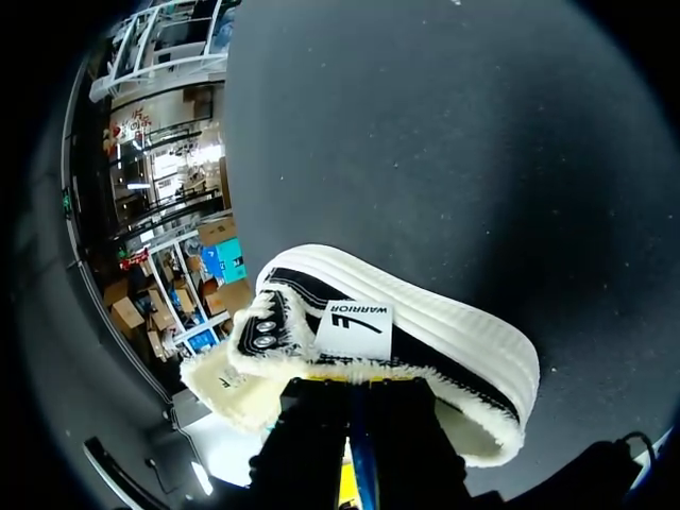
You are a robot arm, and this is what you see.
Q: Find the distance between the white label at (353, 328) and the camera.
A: Close to 3.7 inches.
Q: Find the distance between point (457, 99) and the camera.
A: Close to 2.7 inches.
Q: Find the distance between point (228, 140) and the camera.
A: Close to 12.2 inches.
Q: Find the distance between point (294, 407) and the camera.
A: Close to 2.4 inches.
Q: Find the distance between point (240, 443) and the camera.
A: Close to 84.8 inches.
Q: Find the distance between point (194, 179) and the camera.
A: Close to 130.9 inches.
